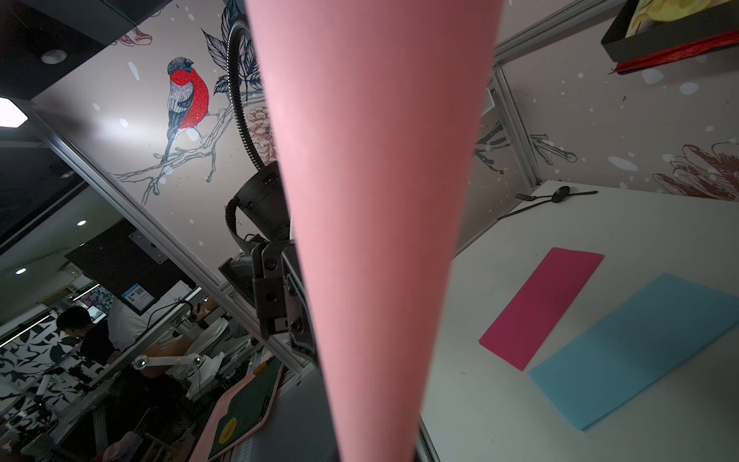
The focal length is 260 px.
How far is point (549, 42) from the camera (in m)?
0.63
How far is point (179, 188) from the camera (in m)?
0.69
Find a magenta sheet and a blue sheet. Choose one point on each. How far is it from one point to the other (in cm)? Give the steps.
Magenta sheet: pixel (540, 307), depth ≈ 55.0 cm
Blue sheet: pixel (639, 360), depth ≈ 39.5 cm
Gap in the image plane ≈ 6.0 cm
Depth gap = 55.0 − 39.5 = 15.5 cm
Total distance = √(gap in the image plane² + depth gap²) = √(6.0² + 15.5²) = 16.6 cm
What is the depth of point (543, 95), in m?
0.73
